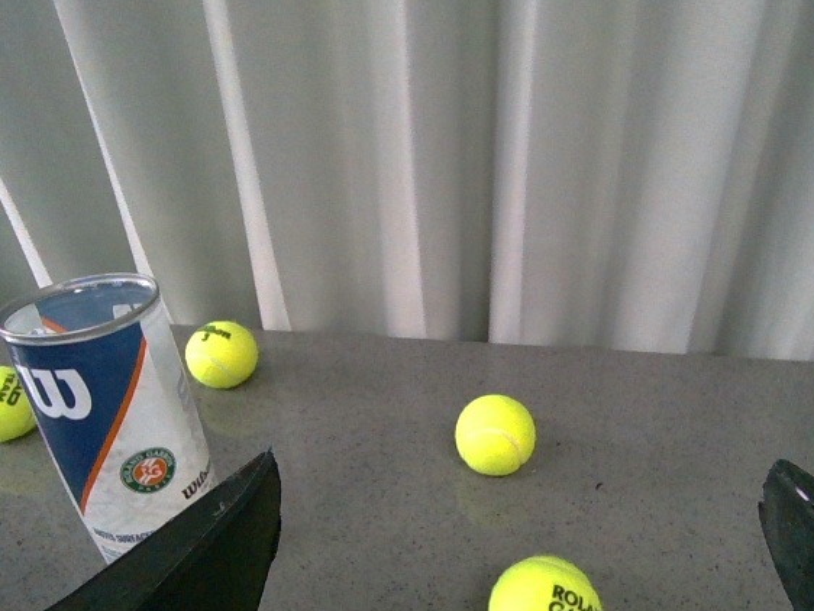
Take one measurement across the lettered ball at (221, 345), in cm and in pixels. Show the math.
Actual size ~ 6.8 cm
Endpoints: (221, 322), (221, 388)
Size in the image = 388 - 322 = 66 px
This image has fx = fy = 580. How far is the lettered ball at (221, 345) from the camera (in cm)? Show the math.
Depth = focal length * actual size / size in the image = 580 * 6.8 / 66 = 59.8 cm
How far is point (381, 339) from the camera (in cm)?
70.5
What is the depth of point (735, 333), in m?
0.70
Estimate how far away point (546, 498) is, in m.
0.47
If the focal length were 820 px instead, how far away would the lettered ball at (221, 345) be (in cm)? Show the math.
Depth = focal length * actual size / size in the image = 820 * 6.8 / 66 = 84.5 cm
